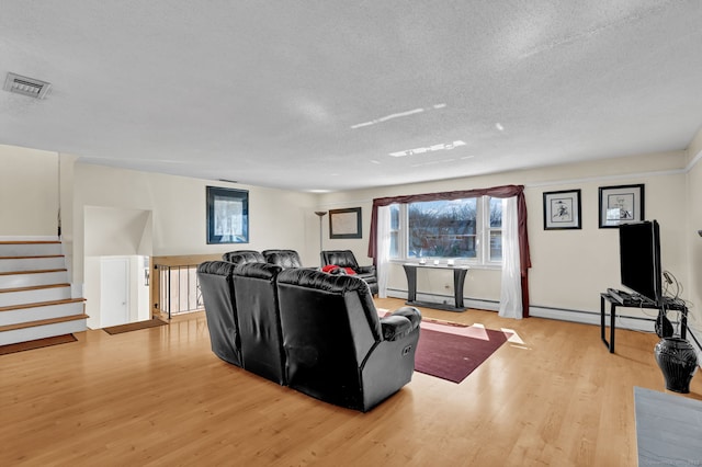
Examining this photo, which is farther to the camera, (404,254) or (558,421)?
(404,254)

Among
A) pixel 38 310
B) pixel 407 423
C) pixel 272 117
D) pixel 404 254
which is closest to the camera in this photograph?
pixel 407 423

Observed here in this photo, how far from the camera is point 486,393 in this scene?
296 centimetres

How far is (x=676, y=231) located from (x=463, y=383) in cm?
367

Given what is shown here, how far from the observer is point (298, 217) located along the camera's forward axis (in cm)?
845

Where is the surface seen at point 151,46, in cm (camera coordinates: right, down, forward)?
(-112, -106, 195)

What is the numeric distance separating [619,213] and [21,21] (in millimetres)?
6277

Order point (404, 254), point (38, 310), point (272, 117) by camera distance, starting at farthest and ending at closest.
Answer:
point (404, 254)
point (38, 310)
point (272, 117)

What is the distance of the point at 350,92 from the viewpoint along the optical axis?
8.52 feet

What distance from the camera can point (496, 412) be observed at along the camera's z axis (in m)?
2.62

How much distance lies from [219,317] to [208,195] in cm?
369

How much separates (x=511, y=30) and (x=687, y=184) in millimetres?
4223

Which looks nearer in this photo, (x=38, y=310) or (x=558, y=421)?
(x=558, y=421)

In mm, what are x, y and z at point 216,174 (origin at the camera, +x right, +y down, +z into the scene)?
(-2354, -1028, 6039)

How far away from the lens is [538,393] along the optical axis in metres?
2.94

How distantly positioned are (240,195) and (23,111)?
14.0ft

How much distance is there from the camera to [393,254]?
750 cm

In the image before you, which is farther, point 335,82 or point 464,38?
point 335,82

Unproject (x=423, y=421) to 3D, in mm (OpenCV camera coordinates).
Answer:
(530, 1367, 2506)

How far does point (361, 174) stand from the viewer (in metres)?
5.98

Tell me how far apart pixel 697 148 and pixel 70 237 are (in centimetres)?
802

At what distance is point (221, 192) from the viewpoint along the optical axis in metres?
6.84

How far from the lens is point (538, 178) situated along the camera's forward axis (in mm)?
5523
